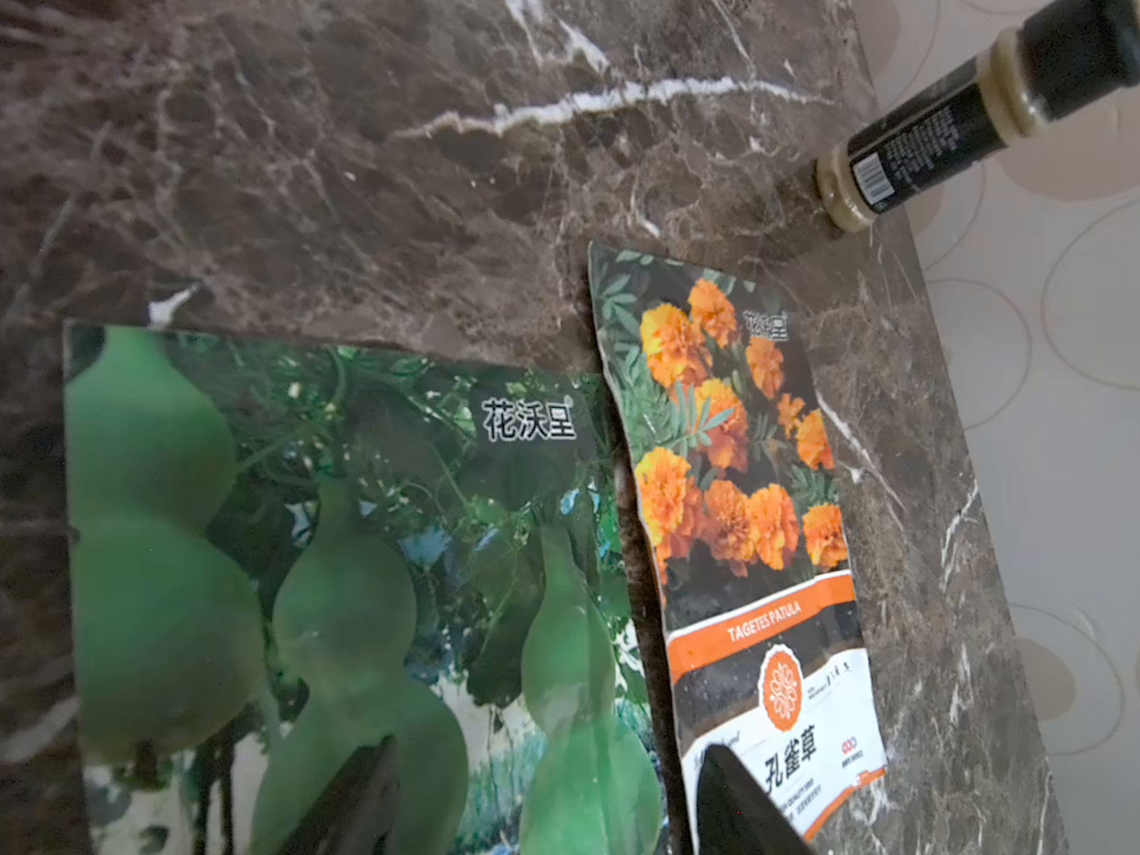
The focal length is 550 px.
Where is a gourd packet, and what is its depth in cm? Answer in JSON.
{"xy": [346, 546], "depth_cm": 10.3}
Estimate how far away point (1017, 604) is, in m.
0.388
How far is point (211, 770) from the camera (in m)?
0.086
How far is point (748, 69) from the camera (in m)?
0.242
